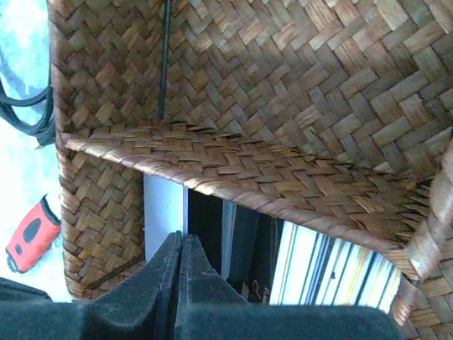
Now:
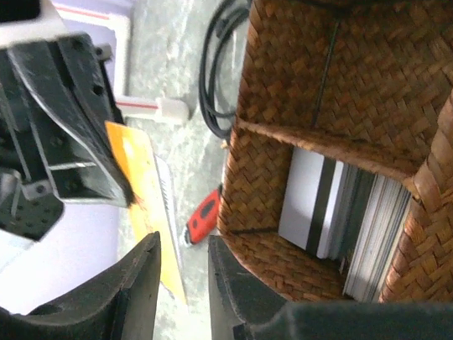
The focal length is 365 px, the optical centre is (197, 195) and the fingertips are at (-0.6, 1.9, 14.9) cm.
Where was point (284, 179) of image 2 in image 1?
[139, 191]
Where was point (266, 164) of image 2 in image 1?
[114, 183]
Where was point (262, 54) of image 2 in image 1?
[78, 24]
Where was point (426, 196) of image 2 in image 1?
[427, 274]
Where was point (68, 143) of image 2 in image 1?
out of view
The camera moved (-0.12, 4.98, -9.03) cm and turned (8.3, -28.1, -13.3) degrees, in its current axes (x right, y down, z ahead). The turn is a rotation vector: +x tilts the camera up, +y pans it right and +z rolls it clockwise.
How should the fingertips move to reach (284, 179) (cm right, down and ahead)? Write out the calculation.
Same point in image 1: (139, 191)
Lens distortion: small
Without the rotation = (139, 191) rotated by (-8.3, 28.1, 13.3) degrees = (318, 254)
Parallax in y = 254 − 179 = 75 px
Pixels from centre = 254 − 195 = 59 px
Depth = (focal length × move down − pixels from centre × move ahead) ÷ parallax = (365 × 4.98 − 59 × (-9.03)) ÷ 75 = (1817.7 − (-532.77)) ÷ 75 = 2350.47 ÷ 75 = 31.3 cm
Right of the camera = (x − centre x) × depth ÷ focal length = (284 − 197) × 31.3 ÷ 365 = 7.5 cm
Down from the camera = (y − centre y) × depth ÷ focal length = (179 − 195) × 31.3 ÷ 365 = -1.4 cm
From the fingertips = (right, down, depth) − fingertips = (7.5, -1.4, 31.3) − (-0.6, 1.9, 14.9) = (8.1, -3.3, 16.4) cm
If I closed now, would that point be between the fingertips? no
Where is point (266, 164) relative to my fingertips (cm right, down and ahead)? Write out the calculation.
Same point in image 1: (114, 183)
Lens distortion: small
Without the rotation = (114, 183) rotated by (-8.3, 28.1, 13.3) degrees = (294, 239)
Parallax in y = 239 − 164 = 75 px
Pixels from centre = 239 − 195 = 44 px
Depth = (focal length × move down − pixels from centre × move ahead) ÷ parallax = (365 × 4.98 − 44 × (-9.03)) ÷ 75 = (1817.7 − (-397.32)) ÷ 75 = 2215.02 ÷ 75 = 29.5 cm
Right of the camera = (x − centre x) × depth ÷ focal length = (266 − 197) × 29.5 ÷ 365 = 5.6 cm
Down from the camera = (y − centre y) × depth ÷ focal length = (164 − 195) × 29.5 ÷ 365 = -2.5 cm
From the fingertips = (right, down, depth) − fingertips = (5.6, -2.5, 29.5) − (-0.6, 1.9, 14.9) = (6.2, -4.4, 14.6) cm
If I closed now, would that point be between the fingertips? no
